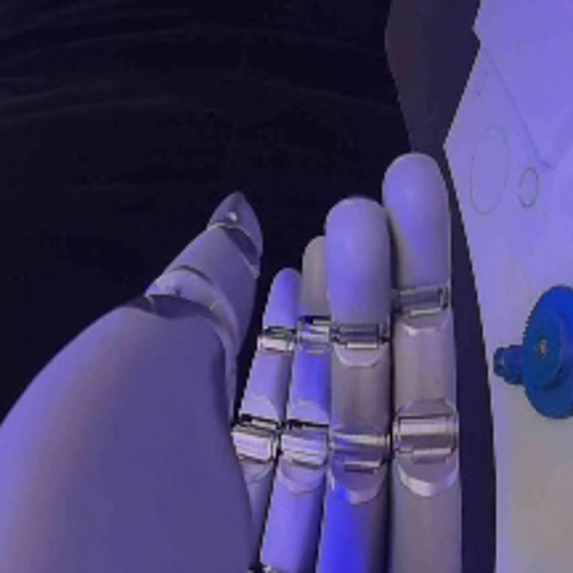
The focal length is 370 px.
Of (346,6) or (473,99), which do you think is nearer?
(473,99)

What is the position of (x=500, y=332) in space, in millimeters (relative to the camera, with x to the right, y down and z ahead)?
(168, 22, 261)

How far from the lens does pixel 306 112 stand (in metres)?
0.936

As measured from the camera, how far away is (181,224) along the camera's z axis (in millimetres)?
766

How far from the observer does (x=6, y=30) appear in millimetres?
1135

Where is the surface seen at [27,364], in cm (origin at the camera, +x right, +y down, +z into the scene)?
(-53.6, 11.9, 60.8)

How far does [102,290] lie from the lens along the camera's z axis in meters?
0.688

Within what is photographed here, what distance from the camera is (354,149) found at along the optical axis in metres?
0.891

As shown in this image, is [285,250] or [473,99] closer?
[473,99]

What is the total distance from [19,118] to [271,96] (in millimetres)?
836

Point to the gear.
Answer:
(553,348)

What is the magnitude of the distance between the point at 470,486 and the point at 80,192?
0.918 m

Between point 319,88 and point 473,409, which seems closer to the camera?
point 473,409

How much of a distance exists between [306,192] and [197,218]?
24.8 centimetres

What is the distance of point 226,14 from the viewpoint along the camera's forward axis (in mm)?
1106

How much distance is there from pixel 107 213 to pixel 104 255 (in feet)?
0.332

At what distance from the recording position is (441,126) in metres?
0.407

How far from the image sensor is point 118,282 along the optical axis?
2.286ft
